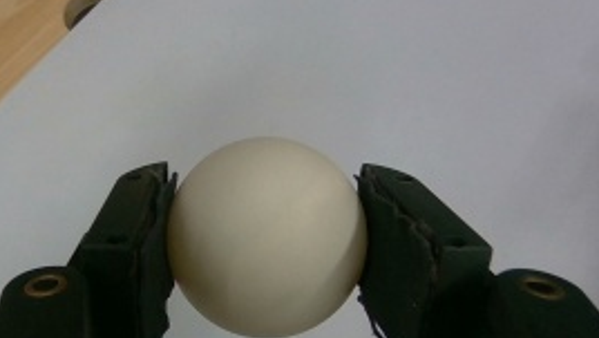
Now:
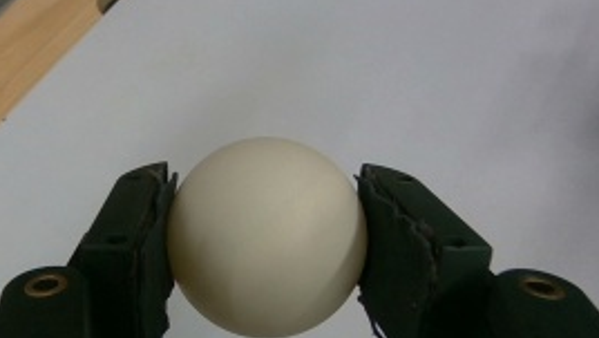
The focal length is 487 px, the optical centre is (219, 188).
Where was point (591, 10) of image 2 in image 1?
out of view
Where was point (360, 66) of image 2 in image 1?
[365, 109]
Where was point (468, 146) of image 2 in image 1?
[488, 218]
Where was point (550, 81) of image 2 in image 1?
[592, 139]
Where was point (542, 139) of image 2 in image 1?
[578, 213]
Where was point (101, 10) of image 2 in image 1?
[69, 23]
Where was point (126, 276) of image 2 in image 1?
on the gripper
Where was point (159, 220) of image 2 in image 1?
on the gripper
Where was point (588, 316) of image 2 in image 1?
on the gripper
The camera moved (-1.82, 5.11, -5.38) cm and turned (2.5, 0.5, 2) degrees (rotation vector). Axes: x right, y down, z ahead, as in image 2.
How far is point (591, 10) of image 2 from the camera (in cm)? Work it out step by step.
Same point in image 1: out of view, so can't triangulate
Estimated depth ≈ 36.3 cm
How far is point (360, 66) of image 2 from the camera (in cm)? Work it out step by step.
Same point in image 1: (365, 109)
Lens distortion: small
Corrected for the turn = (365, 109) rotated by (-2.5, -0.5, -2) degrees = (357, 126)
Disparity in y = 126 - 66 = 60 px
Pixels from centre = 126 - 188 = -62 px
Depth = (focal length · move down - pixels from centre · move ahead) / disparity = (487 · 5.11 - (-62) · (-5.38)) / 60 = (2488.57 - 333.56) / 60 = 2155.01 / 60 = 35.9 cm
